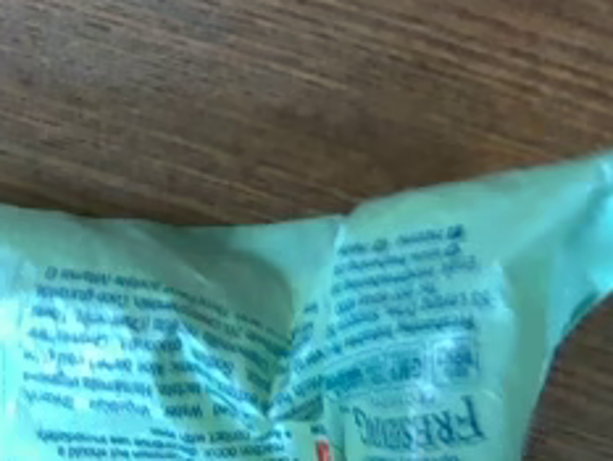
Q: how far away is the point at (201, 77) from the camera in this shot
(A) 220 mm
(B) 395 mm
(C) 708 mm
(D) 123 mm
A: D
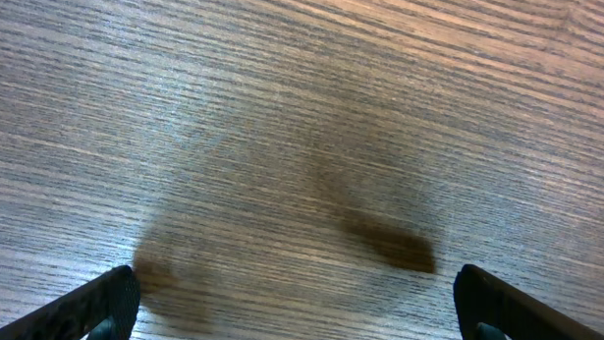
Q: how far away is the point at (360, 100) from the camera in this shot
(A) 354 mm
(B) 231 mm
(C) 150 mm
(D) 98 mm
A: D
